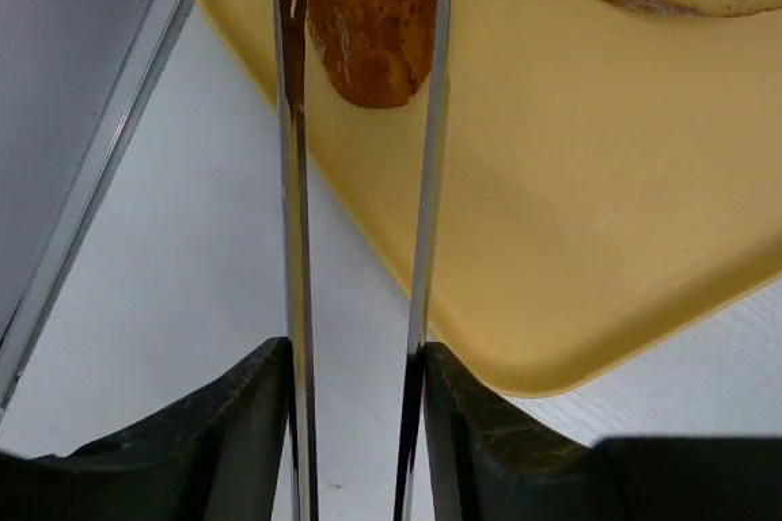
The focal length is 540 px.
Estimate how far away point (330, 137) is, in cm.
20.4
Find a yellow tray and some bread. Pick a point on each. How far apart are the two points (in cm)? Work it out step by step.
Yellow tray: pixel (631, 183), depth: about 18.9 cm
Bread: pixel (372, 11), depth: about 16.4 cm
Difference across the image: about 10.4 cm
Depth difference = 18.9 - 16.4 = 2.5 cm
Straight-line distance = sqrt(difference across the image^2 + depth difference^2) = sqrt(10.4^2 + 2.5^2) = 10.7 cm
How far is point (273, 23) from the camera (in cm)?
19.2
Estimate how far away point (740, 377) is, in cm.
20.2
